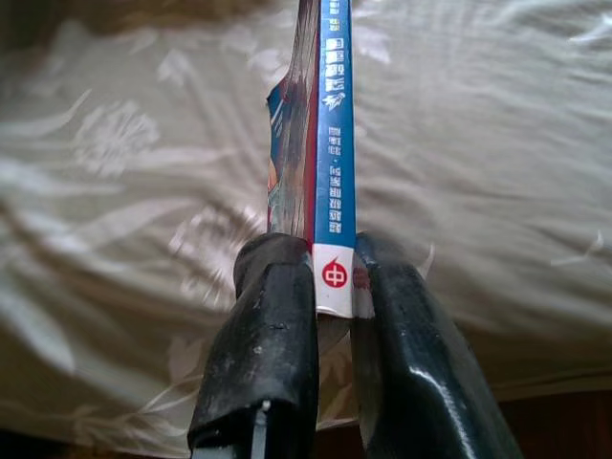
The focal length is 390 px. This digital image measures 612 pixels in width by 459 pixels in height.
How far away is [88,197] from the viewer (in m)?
0.276

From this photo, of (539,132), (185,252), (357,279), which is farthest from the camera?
(539,132)

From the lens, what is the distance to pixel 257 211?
0.288m

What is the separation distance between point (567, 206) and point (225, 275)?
0.930 feet

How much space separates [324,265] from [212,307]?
0.223 meters

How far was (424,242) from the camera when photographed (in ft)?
0.974

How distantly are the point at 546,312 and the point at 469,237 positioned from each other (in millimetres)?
100

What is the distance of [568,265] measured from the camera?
309 millimetres

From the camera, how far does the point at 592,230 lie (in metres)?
0.311

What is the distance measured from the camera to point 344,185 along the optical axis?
0.099 metres

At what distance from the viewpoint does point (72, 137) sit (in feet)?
0.935

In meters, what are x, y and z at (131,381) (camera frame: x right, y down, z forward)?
(-0.140, 0.130, 0.319)

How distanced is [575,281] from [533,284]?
38 millimetres

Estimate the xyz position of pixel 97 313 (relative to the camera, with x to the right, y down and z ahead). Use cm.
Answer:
(-15.4, 6.7, 29.1)

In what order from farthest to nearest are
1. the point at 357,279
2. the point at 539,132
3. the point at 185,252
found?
the point at 539,132, the point at 185,252, the point at 357,279

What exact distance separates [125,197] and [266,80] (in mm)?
144

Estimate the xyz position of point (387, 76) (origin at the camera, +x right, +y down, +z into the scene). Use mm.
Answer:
(76, -128, 330)

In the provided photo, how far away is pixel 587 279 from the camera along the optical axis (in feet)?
1.028

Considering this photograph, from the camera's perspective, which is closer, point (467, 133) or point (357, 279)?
point (357, 279)

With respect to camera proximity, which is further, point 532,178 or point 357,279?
point 532,178

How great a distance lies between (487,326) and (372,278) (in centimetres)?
30.0

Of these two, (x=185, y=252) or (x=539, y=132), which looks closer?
(x=185, y=252)

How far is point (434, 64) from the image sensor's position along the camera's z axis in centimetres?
34.0
